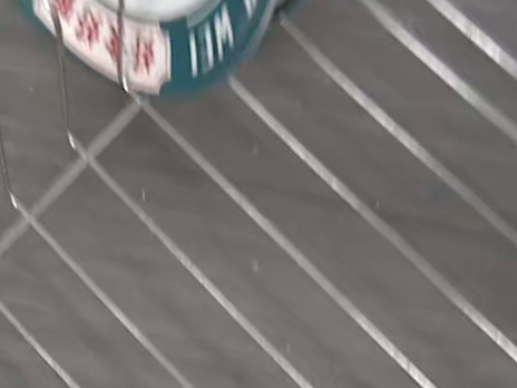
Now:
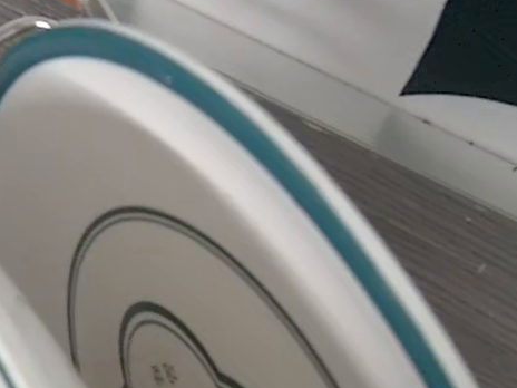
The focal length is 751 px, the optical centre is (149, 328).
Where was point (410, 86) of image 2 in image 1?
out of view
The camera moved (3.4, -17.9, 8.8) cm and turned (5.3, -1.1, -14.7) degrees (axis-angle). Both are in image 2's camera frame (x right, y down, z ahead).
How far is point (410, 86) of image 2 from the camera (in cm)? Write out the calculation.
Match in image 1: out of view, so can't triangulate
Depth: about 29.8 cm
